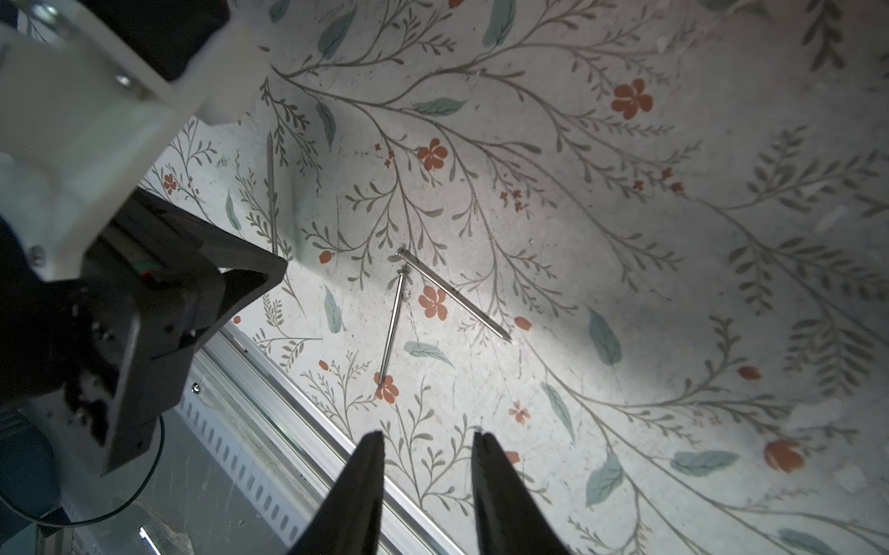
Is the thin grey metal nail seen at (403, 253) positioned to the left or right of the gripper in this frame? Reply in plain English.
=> My answer: left.
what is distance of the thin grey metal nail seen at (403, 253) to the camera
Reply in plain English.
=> Looks like 6.9 inches.
